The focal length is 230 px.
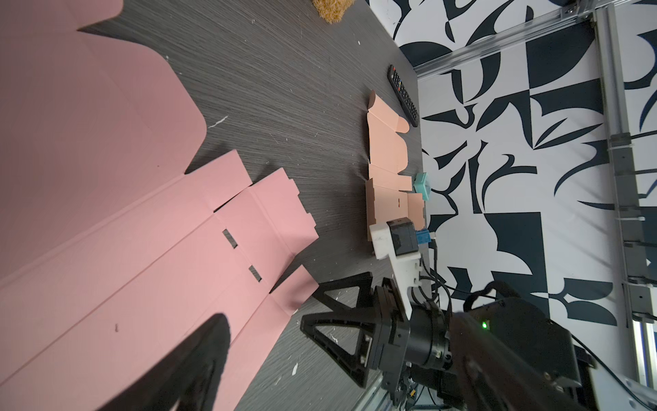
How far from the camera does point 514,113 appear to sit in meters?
0.672

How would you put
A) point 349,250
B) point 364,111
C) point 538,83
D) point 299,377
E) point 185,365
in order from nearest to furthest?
point 185,365
point 299,377
point 349,250
point 364,111
point 538,83

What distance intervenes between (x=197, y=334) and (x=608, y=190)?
0.861 m

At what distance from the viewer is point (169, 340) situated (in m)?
0.176

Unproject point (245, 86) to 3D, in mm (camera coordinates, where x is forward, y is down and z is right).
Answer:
(243, -109, -97)

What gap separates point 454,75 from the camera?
2.519 ft

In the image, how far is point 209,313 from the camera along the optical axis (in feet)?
0.656

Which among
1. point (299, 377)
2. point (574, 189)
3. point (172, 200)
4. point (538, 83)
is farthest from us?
point (538, 83)

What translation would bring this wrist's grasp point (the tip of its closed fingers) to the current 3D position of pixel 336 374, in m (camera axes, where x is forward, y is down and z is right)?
(0.238, 0.190, 0.000)

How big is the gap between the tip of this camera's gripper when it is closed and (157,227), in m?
0.160

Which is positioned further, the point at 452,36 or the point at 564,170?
the point at 452,36

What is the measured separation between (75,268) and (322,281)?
0.241 meters

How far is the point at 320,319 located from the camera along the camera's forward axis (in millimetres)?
230

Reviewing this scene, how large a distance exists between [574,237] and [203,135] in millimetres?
842

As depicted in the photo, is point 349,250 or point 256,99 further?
point 349,250

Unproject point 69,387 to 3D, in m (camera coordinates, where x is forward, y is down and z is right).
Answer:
(0.136, 0.105, -0.157)

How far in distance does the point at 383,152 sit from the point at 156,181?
0.417 m

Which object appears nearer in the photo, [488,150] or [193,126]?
[193,126]

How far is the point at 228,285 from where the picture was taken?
0.215m

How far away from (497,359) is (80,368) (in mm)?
221

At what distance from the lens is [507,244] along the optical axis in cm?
67.5

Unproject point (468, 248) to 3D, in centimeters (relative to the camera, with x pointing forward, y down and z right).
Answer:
(73.4, 15.6, 41.9)

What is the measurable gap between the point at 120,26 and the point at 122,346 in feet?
0.684

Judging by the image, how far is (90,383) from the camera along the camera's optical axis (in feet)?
0.466

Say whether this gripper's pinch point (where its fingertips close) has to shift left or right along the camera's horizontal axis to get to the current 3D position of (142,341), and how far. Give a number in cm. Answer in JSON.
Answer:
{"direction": "left", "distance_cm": 13.7}

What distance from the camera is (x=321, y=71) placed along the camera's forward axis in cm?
34.9

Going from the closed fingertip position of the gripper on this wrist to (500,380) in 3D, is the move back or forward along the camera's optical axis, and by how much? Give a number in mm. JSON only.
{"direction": "back", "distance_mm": 27}
